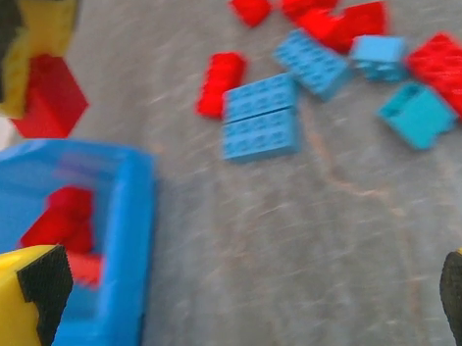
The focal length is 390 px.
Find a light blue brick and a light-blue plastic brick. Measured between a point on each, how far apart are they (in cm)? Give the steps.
Light blue brick: at (274, 93), depth ≈ 32.4 cm
Light-blue plastic brick: at (318, 67), depth ≈ 30.8 cm
Difference in the image plane ≈ 4.0 cm
Depth difference = 32.4 − 30.8 = 1.6 cm
Straight-line distance = √(difference in the image plane² + depth difference²) = √(4.0² + 1.6²) = 4.3 cm
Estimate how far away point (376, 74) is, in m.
0.283
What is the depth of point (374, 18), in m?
0.293
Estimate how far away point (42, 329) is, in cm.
8.3
